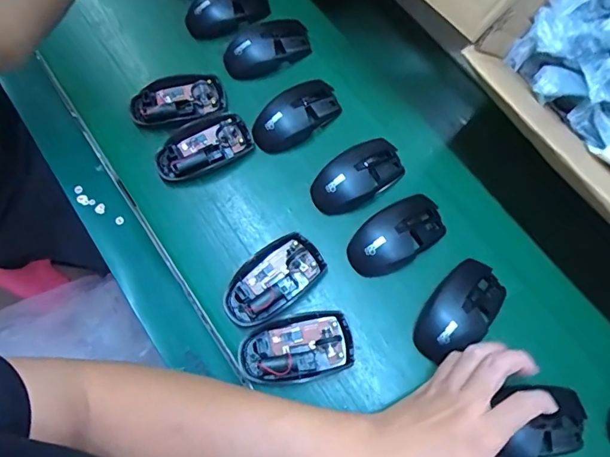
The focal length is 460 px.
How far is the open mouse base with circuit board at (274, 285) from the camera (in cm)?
44.4
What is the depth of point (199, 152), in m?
0.484
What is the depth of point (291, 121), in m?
0.485
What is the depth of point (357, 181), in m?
0.462
